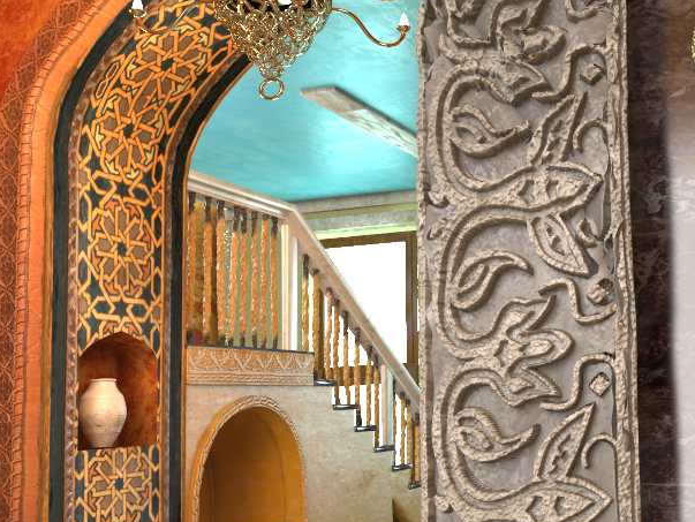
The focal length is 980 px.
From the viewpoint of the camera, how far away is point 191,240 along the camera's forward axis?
7022 mm

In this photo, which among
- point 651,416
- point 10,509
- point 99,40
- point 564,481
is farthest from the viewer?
point 99,40

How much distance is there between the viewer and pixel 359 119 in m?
10.2

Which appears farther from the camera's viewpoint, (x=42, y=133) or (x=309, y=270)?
(x=309, y=270)

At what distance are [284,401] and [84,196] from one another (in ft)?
7.49

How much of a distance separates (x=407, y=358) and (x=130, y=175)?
24.6 feet

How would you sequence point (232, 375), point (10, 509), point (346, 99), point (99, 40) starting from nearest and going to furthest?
point (10, 509) → point (99, 40) → point (232, 375) → point (346, 99)

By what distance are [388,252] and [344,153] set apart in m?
2.38

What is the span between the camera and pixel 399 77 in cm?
907

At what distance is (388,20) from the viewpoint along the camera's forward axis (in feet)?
25.5

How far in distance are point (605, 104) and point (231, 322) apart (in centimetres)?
639

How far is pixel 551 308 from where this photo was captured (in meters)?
1.02

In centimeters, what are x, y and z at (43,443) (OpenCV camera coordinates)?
(-148, 94, 565)

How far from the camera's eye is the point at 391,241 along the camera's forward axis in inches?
541

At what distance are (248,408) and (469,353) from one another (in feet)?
21.3

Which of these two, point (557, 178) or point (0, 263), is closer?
point (557, 178)

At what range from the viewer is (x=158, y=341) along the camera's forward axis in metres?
6.47

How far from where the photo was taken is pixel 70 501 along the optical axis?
5.77 m

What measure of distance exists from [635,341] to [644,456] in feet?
0.49

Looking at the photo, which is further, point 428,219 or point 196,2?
point 196,2

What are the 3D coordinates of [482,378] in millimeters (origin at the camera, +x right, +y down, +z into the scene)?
(140, 124, 1037)

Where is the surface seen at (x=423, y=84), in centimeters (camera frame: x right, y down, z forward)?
(8, -20, 113)

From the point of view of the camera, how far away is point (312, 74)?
9.07 m
